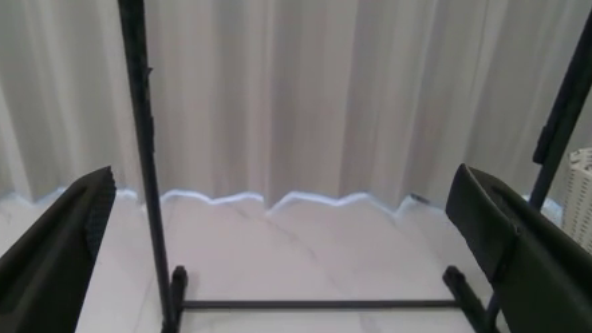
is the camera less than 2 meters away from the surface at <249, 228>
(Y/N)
Y
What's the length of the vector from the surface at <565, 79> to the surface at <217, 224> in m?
0.93 meters
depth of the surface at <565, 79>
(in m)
0.78 meters
